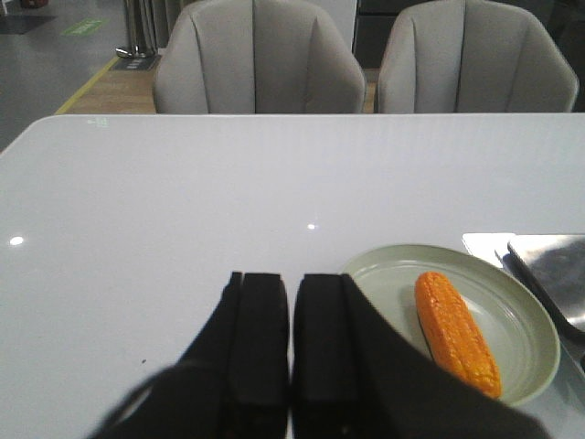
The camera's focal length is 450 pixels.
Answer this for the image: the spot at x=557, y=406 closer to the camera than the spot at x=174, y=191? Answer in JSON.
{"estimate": true}
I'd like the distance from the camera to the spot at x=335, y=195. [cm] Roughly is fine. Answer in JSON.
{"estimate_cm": 63}
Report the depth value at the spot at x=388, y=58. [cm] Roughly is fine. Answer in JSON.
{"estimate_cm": 109}
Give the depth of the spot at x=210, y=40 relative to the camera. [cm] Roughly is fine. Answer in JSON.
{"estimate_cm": 106}
